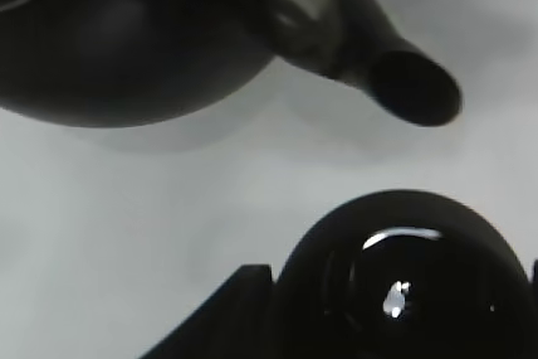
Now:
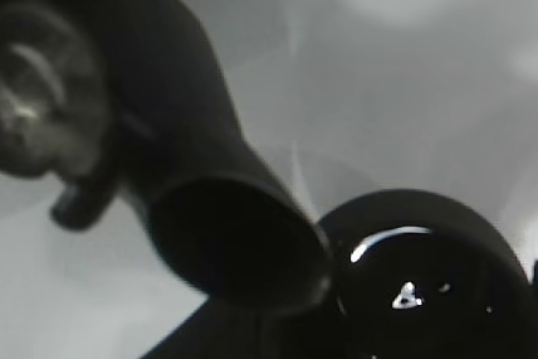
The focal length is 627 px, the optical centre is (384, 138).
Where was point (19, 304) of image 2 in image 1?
[211, 212]
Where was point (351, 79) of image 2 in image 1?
[446, 39]
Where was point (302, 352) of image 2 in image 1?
on the gripper
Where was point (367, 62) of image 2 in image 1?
[457, 25]
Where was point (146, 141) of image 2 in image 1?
[362, 34]
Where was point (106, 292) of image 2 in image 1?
[272, 202]
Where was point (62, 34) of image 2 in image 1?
out of view
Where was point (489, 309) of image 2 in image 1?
on the gripper
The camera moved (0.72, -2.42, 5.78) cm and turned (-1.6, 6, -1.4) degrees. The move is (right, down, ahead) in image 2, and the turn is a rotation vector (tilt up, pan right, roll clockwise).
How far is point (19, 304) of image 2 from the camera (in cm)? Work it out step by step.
Match in image 1: (211, 212)
Lens distortion: small
Corrected for the turn = (211, 212) rotated by (1.6, -6, 1.4) degrees = (137, 191)
Parallax in x = 137 - 19 = 118 px
Pixels from centre = 137 - 384 = -247 px
Depth = (focal length × move right - pixels from centre × move ahead) / parallax = (627 × 0.72 - (-247) × 5.78) / 118 = (451.44 - (-1427.66)) / 118 = 1879.1 / 118 = 15.9 cm
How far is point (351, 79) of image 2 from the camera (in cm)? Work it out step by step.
Match in image 1: (446, 39)
Lens distortion: small
Corrected for the turn = (446, 39) rotated by (1.6, -6, 1.4) degrees = (383, 22)
Parallax in y = 22 - 79 = -57 px
Pixels from centre = 22 - 138 = -116 px
Depth = (focal length × move down - pixels from centre × move ahead) / parallax = (627 × (-2.42) - (-116) × 5.78) / (-57) = (-1517.34 - (-670.48)) / (-57) = -846.86 / (-57) = 14.9 cm
